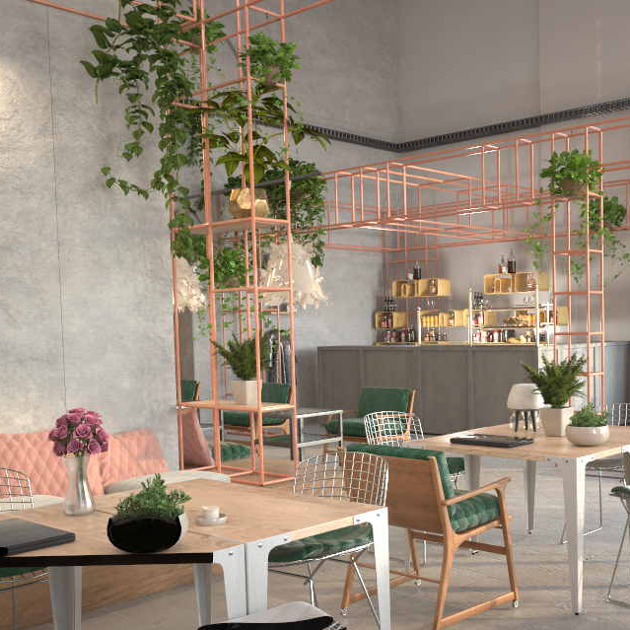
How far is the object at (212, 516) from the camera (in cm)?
318.7
